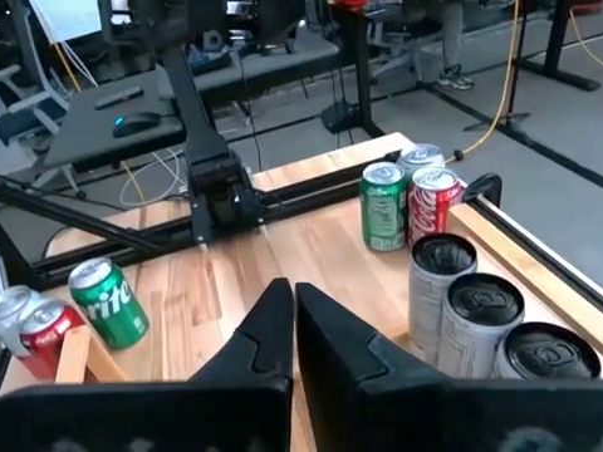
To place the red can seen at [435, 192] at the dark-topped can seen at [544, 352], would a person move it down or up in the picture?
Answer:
down
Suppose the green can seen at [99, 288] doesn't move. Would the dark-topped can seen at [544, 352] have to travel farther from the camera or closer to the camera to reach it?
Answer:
farther
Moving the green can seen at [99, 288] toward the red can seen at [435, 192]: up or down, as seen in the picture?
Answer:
up
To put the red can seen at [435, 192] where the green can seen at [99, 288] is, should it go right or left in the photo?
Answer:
left
